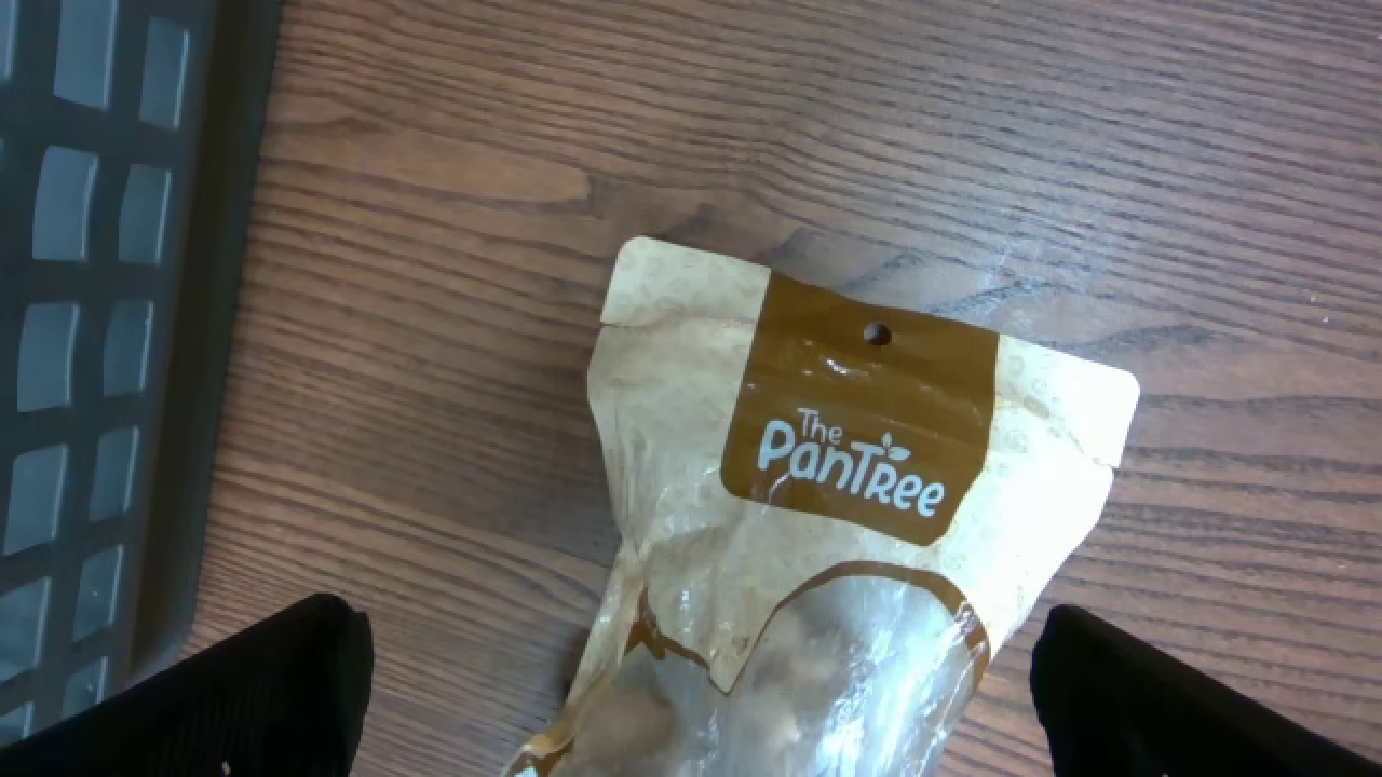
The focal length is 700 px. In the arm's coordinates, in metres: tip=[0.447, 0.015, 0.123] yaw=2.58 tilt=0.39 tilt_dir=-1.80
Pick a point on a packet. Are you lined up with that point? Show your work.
Packet: pixel (866, 450)
Where the gripper would land: (736, 490)
Offset right in the picture ≈ 0.034 m
Offset up in the picture ≈ 0.010 m
Picture right, in the arm's axes = (cos(yaw), sin(yaw)) = (cos(2.58), sin(2.58)) = (-0.846, 0.533)
Picture up, in the arm's axes = (-sin(yaw), cos(yaw)) = (-0.533, -0.846)
Move = offset right × picture right + offset up × picture up = 0.034 × (-0.846, 0.533) + 0.010 × (-0.533, -0.846) = (-0.034, 0.010) m
Goal = tip + move = (0.447, 0.015) + (-0.034, 0.010) = (0.413, 0.025) m
Length of the move = √((-0.034)² + 0.010²) = 0.035 m
Lined up (within 0.02 m)? 0.035 ≥ 0.02, so no
